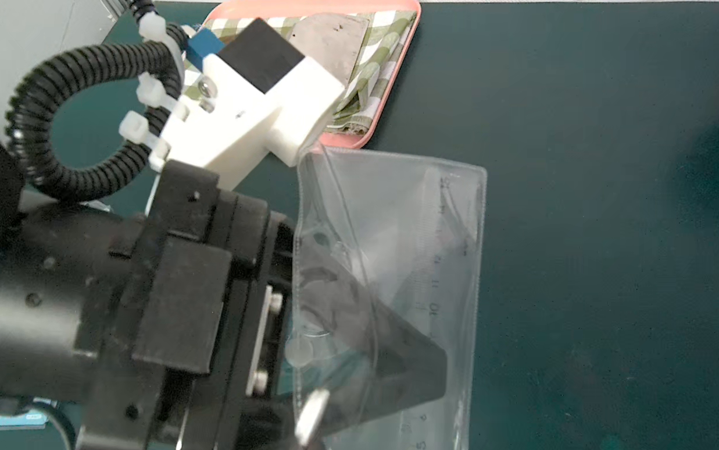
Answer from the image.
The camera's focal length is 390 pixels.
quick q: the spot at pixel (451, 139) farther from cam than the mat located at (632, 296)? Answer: Yes
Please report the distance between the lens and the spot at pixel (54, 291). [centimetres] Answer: Approx. 9.2 centimetres
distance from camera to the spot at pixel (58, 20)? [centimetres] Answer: Approx. 57.6 centimetres
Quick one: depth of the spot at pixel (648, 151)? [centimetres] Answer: Approx. 35.3 centimetres
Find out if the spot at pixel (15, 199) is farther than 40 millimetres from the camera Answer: Yes
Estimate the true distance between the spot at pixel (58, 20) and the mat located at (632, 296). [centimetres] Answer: Approx. 80.8 centimetres
